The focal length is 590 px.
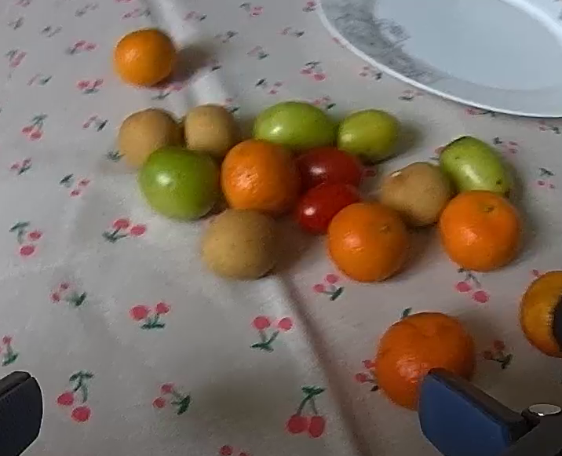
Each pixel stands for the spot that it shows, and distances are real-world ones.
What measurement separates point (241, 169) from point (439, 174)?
0.261 feet

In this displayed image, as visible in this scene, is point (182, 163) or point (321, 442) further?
point (182, 163)

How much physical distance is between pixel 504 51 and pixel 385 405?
0.826ft

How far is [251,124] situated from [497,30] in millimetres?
195

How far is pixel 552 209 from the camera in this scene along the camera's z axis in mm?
251

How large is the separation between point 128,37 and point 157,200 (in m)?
0.11

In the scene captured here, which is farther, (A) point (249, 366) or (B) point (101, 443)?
(A) point (249, 366)

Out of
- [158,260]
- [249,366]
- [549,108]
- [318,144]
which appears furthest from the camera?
[549,108]

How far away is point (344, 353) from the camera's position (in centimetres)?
20.1

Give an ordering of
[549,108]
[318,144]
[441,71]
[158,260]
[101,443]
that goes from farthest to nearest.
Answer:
[441,71] > [549,108] > [318,144] > [158,260] > [101,443]

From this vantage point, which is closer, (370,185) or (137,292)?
(137,292)

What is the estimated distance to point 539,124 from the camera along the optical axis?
29.8 cm

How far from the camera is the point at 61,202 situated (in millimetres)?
241

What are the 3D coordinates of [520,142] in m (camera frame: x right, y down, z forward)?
(0.124, -0.044, 0.282)

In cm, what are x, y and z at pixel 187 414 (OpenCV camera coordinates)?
(-3.0, 6.1, 18.3)

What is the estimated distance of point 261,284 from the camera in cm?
22.0

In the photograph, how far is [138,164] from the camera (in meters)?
0.25

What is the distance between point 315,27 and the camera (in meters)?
0.35

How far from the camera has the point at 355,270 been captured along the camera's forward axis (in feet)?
0.69

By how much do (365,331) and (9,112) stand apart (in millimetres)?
216

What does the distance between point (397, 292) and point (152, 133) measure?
0.12 meters

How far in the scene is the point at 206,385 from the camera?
0.19m

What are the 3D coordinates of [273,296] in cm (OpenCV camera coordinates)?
(-0.3, 2.5, 21.6)
